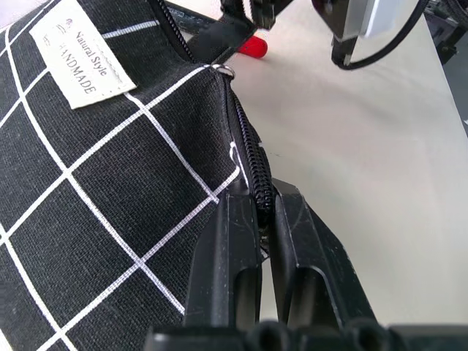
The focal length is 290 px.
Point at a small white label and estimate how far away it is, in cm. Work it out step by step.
Position in the image: (83, 66)
Edge pixels: (52, 75), (103, 40)
Apparent size = sqrt((103 - 52)^2 + (75 - 40)^2) = 62 px
Real size ≈ 2.6 cm
Distance from the camera = focal length * real size / apparent size = 290 * 2.6 / 62 = 12.2 cm
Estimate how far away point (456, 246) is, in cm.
18.9
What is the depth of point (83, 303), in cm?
9.6
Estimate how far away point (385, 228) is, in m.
0.18
